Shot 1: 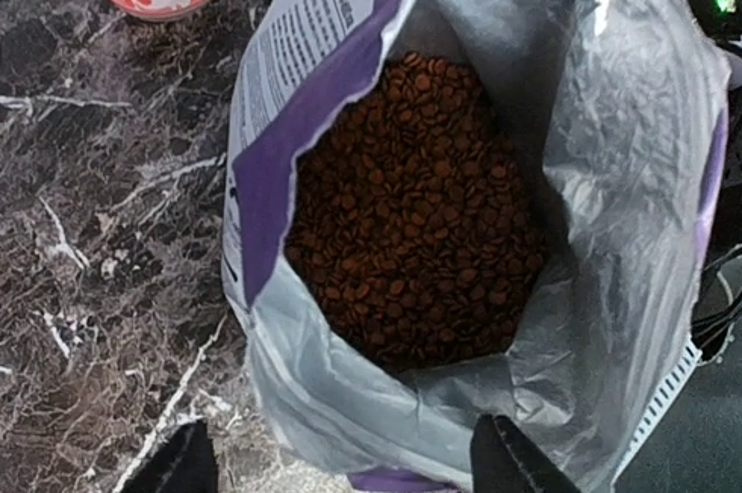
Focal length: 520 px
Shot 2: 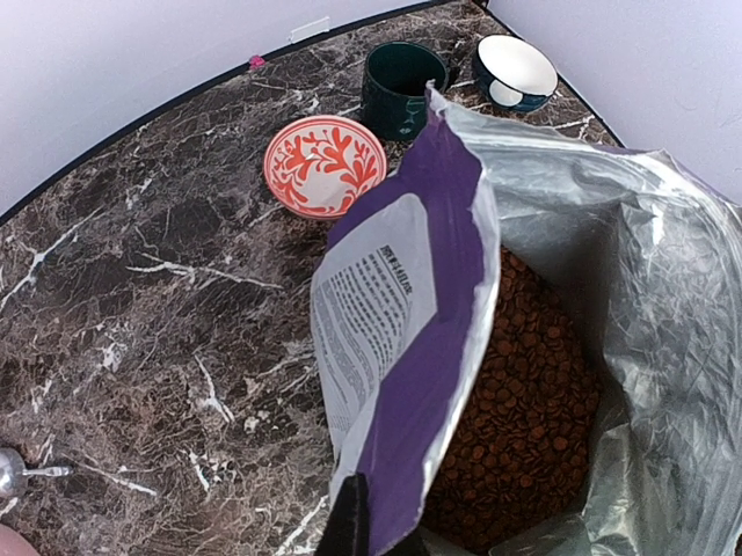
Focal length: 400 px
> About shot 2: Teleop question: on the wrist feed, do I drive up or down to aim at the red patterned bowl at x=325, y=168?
up
